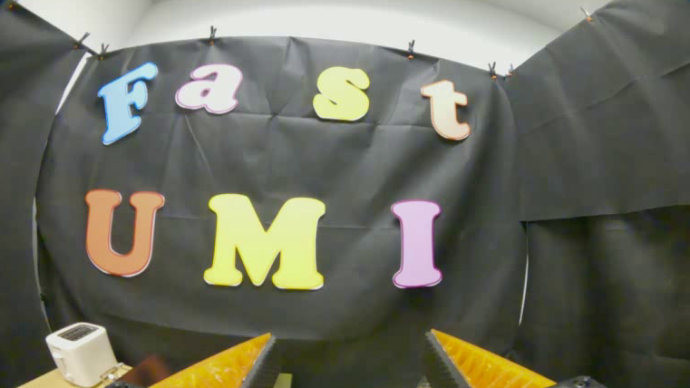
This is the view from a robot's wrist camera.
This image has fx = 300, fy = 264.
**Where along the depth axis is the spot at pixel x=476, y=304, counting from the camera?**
83.7 centimetres

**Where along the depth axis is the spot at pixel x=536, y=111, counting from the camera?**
87.9 centimetres

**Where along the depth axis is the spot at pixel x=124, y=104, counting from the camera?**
73.3 centimetres

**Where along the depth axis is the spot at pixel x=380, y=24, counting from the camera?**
106.6 centimetres

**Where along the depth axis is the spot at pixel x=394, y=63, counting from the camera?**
101.6 centimetres

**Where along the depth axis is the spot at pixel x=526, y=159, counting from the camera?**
92.8 centimetres

